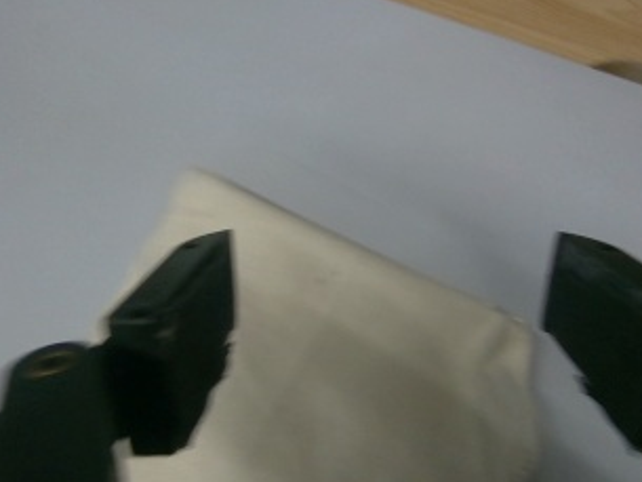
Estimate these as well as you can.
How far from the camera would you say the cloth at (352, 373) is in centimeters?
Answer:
14.8
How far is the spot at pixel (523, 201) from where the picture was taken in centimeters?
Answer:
17.0
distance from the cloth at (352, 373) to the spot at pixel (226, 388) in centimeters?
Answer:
4.2
